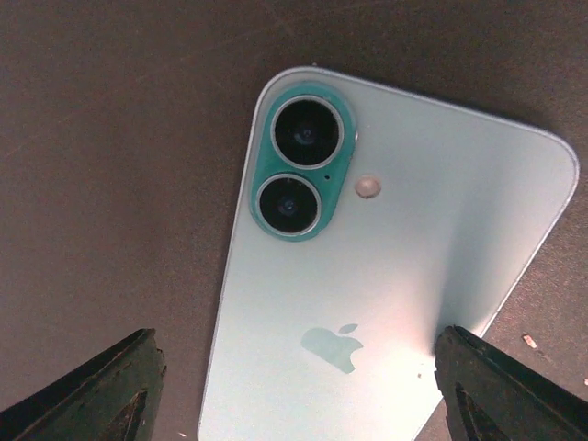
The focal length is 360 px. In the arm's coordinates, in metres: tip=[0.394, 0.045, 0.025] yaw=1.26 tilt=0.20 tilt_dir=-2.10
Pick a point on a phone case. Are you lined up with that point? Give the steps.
Phone case: at (332, 319)
Spot straight below the gripper: (306, 326)
Offset right in the image: about 0.007 m
Offset up in the image: about 0.003 m
Image right, in the arm's axes = (cos(yaw), sin(yaw)) = (cos(1.26), sin(1.26)) = (0.306, 0.952)
Image up, in the arm's axes = (-sin(yaw), cos(yaw)) = (-0.952, 0.306)
Move = offset right * image right + offset up * image up = 0.007 * (0.306, 0.952) + 0.003 * (-0.952, 0.306) = (-0.001, 0.008) m
New position = tip + move = (0.394, 0.045) + (-0.001, 0.008) = (0.393, 0.053) m
Distance to move = sqrt((-0.001)^2 + 0.008^2) = 0.008 m
Lined up (within 0.02 m)? 0.008 < 0.02, so yes
